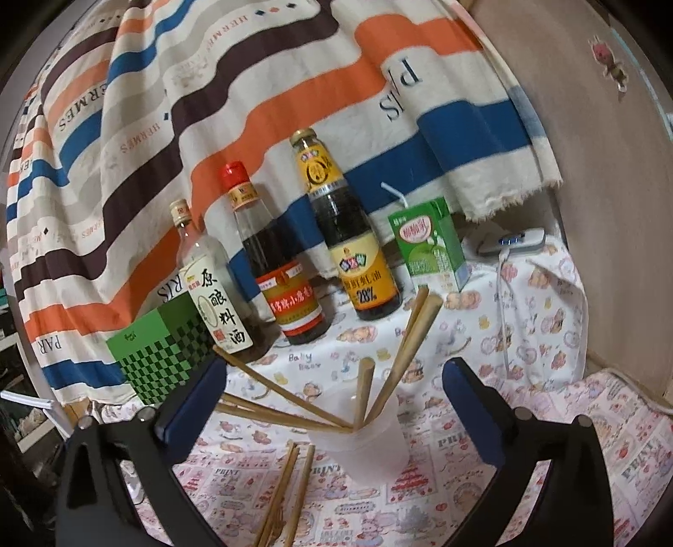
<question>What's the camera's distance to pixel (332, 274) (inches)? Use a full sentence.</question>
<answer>The range from the camera to pixel (332, 274) is 13.3 in.</answer>
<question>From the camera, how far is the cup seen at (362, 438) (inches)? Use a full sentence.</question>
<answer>From the look of it, the cup seen at (362, 438) is 7.6 in from the camera.</answer>
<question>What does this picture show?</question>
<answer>A fisheye view past two dark gripper fingers shows bottles, a drink carton, a green box and a cup with wooden sticks on patterned cloth, with a striped cloth hanging behind.</answer>
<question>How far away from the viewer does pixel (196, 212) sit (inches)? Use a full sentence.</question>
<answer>The estimated depth of pixel (196, 212) from the camera is 13.3 in.</answer>
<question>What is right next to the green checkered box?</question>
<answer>A clear bottle with a white label stands just to the right of it.</answer>
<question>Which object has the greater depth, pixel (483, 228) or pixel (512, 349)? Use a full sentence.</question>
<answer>Comparing how far pixel (483, 228) and pixel (512, 349) are from the camera, the farther is pixel (483, 228).</answer>
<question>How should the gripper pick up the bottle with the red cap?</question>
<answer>Grip it firmly around the body, not by the cap, and keep it upright as it lifts.</answer>
